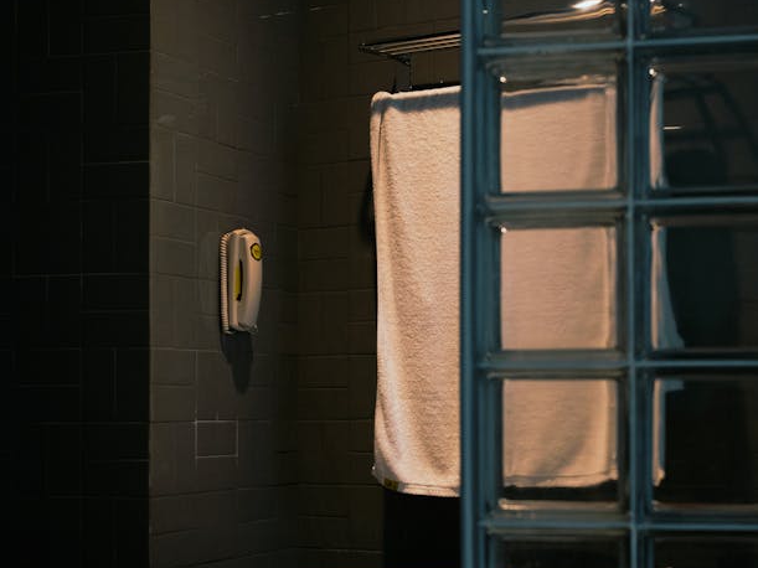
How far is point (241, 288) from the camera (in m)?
3.75
